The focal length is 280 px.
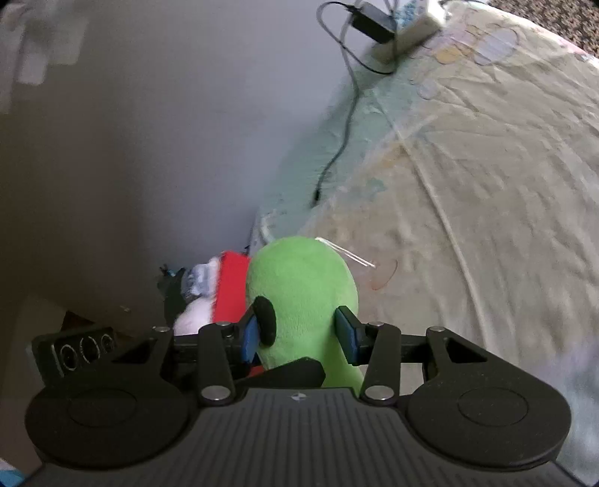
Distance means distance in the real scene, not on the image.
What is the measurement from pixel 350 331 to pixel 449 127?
236 millimetres

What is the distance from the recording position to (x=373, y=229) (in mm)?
308

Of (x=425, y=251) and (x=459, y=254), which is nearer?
(x=459, y=254)

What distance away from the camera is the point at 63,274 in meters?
1.381

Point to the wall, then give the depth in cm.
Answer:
(149, 149), 68.8 cm

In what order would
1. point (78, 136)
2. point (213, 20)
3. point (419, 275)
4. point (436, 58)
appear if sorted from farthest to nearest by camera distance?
point (78, 136)
point (213, 20)
point (436, 58)
point (419, 275)

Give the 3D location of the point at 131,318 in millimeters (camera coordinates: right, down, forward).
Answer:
(-1334, 594, 1868)

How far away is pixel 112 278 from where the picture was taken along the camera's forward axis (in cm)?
134.5

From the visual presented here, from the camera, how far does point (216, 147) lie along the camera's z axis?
0.693 m

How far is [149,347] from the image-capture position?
0.239 ft

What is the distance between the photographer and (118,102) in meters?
0.554

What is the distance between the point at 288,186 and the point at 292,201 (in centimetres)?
8.1

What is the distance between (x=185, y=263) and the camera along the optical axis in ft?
3.795

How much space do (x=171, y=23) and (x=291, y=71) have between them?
29.7cm

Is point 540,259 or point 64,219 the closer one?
point 540,259

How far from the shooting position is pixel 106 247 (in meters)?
1.090

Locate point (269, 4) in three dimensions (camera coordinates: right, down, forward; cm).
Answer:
(-6.0, -47.3, 39.9)

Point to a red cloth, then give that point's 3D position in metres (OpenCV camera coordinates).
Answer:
(232, 288), at (-0.080, 0.053, 0.323)

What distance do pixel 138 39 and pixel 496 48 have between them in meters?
0.673

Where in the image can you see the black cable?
(346, 135)
